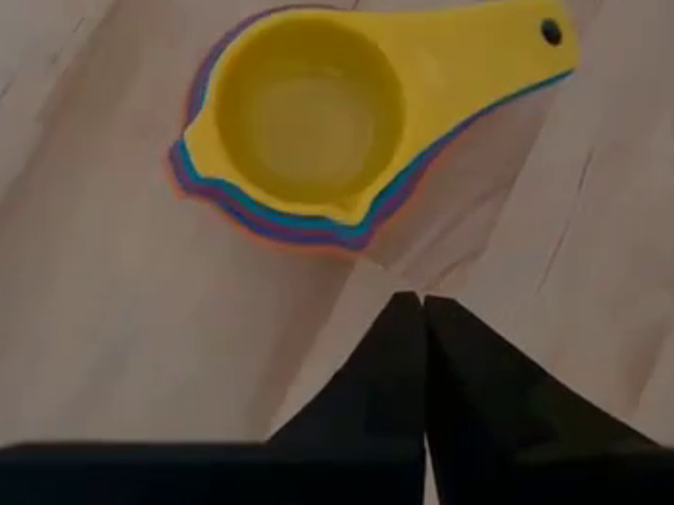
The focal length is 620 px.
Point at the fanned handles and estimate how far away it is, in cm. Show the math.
Position in the image: (488, 47)
Endpoints: (370, 13), (381, 227)
Size in the image = √((381 - 370)² + (227 - 13)²) = 214 px
Physical size ≈ 6.9 cm
Distance from the camera = focal length · physical size / size in the image = 620 · 6.9 / 214 = 20.0 cm
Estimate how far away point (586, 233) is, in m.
0.274
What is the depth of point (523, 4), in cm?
21.7
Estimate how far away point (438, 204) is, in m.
0.268
